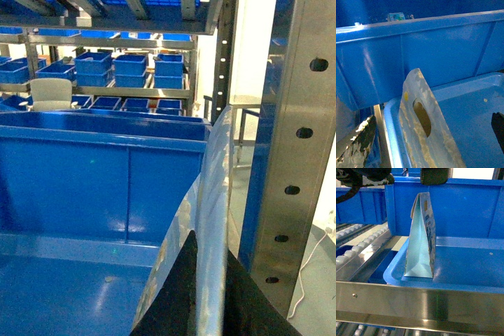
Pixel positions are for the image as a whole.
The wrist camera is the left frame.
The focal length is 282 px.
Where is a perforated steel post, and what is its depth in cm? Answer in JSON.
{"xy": [299, 161], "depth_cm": 22.3}
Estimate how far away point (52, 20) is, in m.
0.89
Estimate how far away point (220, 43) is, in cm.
79.2
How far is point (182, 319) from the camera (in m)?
0.06
